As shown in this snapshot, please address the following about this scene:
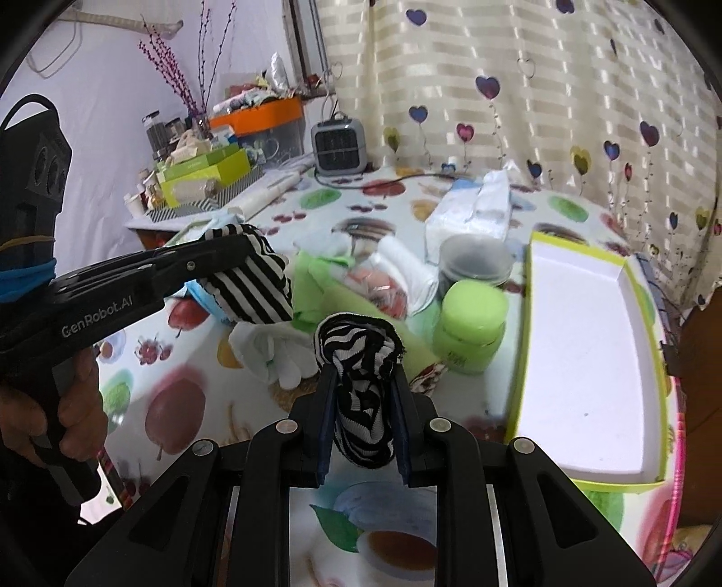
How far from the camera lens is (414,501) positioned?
0.485 ft

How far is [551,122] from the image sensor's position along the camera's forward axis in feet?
1.41

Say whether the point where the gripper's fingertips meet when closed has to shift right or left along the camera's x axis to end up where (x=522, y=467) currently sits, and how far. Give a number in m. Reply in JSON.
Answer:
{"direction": "right", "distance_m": 0.042}

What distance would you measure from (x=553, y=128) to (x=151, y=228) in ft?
3.78

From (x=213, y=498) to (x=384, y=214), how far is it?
427 mm

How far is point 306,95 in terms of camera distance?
68.5 cm

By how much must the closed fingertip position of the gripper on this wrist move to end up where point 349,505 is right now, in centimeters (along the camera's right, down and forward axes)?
(-0.8, 10.0, 2.1)

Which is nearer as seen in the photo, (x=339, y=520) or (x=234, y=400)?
(x=339, y=520)

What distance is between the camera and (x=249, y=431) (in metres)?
0.20

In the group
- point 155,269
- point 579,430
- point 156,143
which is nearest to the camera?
point 155,269

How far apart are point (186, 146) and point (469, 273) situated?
794 mm

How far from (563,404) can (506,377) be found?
0.06 metres

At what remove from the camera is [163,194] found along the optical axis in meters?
0.65

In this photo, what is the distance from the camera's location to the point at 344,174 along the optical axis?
0.59 m

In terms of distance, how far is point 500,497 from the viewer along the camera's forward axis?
0.06 metres

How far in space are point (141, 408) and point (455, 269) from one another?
348 mm

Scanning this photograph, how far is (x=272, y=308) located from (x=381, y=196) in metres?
0.39

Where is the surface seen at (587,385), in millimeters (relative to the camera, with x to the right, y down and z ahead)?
(201, 73, 175)

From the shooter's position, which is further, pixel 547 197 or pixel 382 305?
pixel 547 197

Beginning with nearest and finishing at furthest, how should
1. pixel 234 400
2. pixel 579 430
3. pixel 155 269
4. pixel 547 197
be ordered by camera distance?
pixel 155 269
pixel 579 430
pixel 234 400
pixel 547 197

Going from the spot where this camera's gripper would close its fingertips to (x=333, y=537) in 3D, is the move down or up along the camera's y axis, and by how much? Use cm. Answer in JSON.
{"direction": "down", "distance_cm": 11.8}

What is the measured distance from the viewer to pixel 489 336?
0.18 metres

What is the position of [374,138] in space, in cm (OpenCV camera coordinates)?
(4.0, -44.1, 65.5)

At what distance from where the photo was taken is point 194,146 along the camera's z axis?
57.9 cm

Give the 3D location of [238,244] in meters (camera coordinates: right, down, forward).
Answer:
(-0.067, -0.032, 0.141)

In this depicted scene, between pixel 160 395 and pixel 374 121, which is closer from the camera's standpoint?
pixel 160 395

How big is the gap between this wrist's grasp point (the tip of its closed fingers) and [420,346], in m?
0.07
